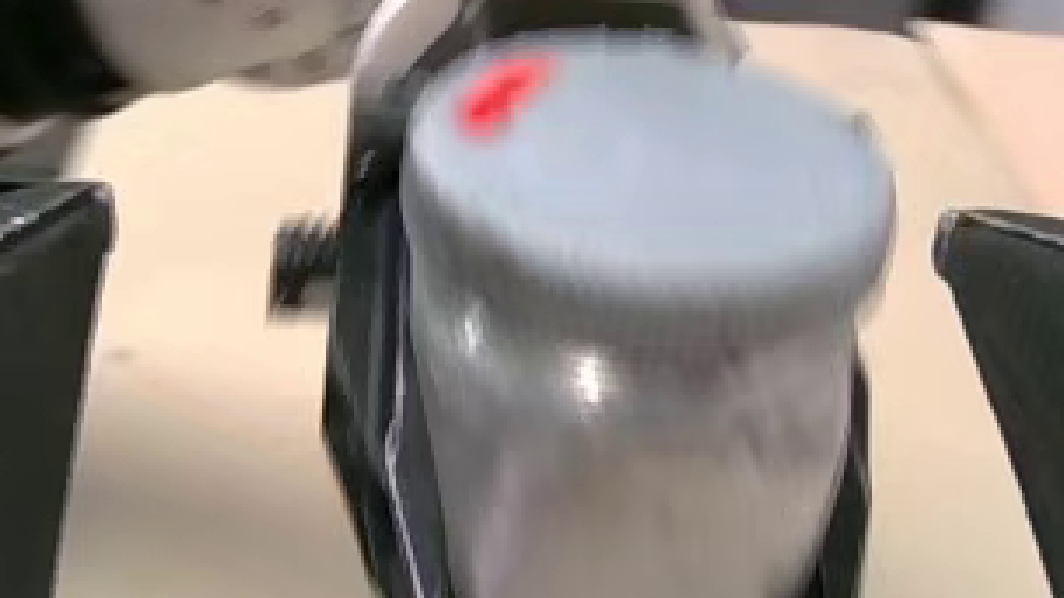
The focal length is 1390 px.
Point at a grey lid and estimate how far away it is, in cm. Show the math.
Position in the image: (628, 187)
Edge pixels: (409, 165), (890, 211)
Size in pixels = √((890 − 409)² + (211 − 165)²) = 483 px
Real size ≈ 4.5 cm
Distance = focal length × real size / size in pixels = 1390 × 4.5 / 483 = 13.0 cm
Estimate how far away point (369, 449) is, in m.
0.147
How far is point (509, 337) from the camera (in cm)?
12.3
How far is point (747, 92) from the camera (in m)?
0.148
